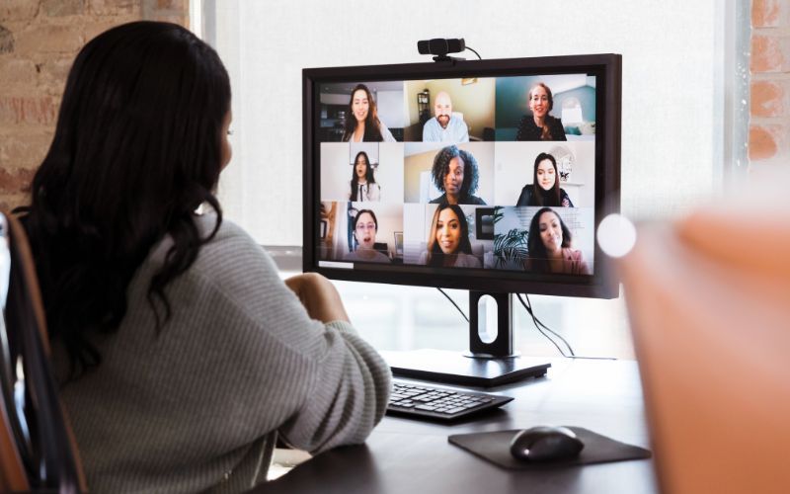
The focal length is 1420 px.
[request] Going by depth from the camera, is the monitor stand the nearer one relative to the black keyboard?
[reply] No.
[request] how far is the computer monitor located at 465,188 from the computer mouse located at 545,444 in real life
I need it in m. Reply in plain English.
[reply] 0.64 m or so.
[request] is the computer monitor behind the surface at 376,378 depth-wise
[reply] Yes.
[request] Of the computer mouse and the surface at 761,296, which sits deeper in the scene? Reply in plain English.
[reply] the computer mouse
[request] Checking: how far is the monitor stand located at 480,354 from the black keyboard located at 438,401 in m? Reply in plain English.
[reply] It's about 0.36 m.
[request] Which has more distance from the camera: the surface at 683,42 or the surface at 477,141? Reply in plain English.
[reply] I think the surface at 683,42.
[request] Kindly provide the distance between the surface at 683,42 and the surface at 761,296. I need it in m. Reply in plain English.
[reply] It's about 1.94 m.
